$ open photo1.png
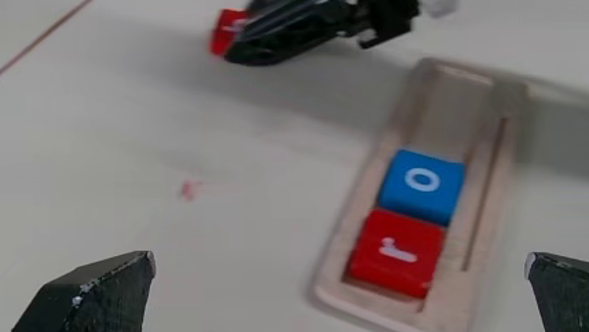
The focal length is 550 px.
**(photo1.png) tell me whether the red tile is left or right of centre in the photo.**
Right

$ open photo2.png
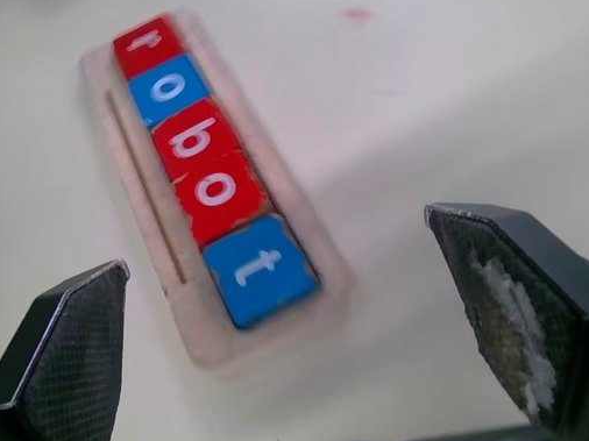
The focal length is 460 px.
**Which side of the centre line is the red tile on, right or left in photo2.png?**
Left

